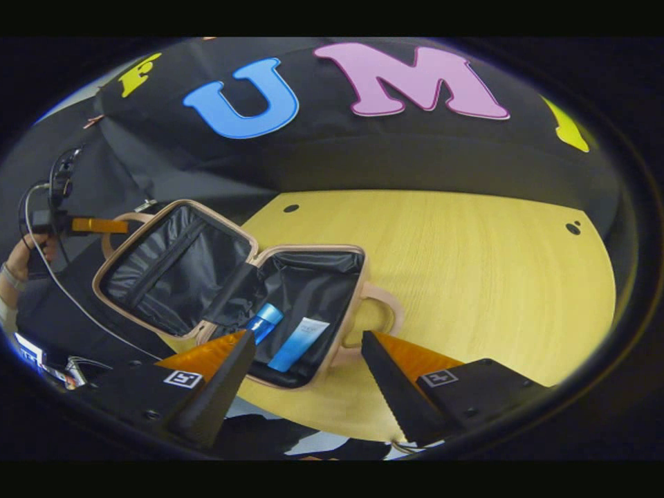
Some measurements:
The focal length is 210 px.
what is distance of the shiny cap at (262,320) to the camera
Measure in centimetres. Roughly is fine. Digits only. 33
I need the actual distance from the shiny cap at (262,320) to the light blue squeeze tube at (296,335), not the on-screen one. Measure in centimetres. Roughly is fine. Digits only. 7
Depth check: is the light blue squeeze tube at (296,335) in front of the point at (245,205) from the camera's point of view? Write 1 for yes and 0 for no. 1
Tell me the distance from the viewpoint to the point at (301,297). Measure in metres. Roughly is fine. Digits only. 0.38
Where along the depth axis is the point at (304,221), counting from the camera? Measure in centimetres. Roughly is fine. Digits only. 61
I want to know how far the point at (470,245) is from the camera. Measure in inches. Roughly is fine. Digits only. 16
